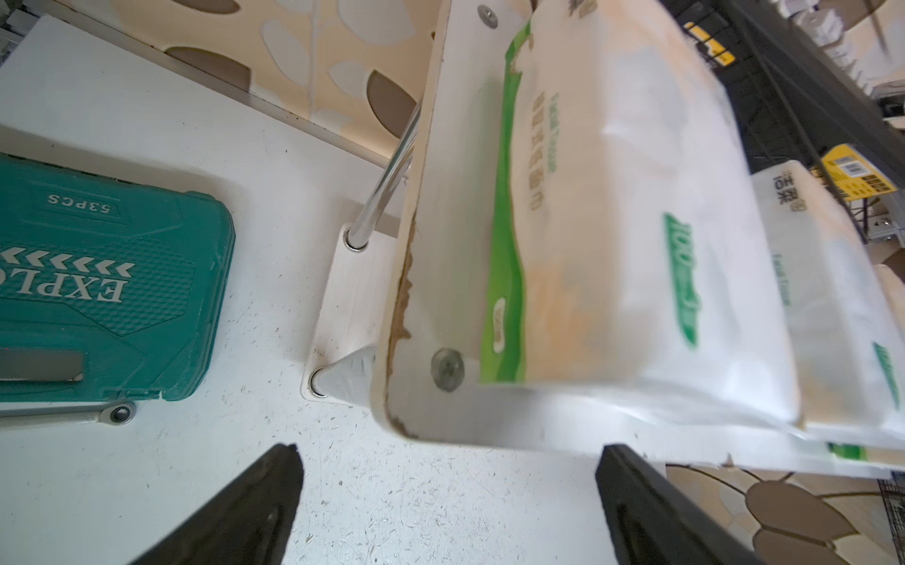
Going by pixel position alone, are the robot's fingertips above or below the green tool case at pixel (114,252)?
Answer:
In the 2D image, the robot's fingertips are below the green tool case at pixel (114,252).
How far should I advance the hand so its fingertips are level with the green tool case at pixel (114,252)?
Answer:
Something like 20.2 cm.
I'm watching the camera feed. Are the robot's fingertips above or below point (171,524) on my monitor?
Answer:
In the photo, the robot's fingertips are above point (171,524).
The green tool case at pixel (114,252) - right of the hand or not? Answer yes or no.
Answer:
no
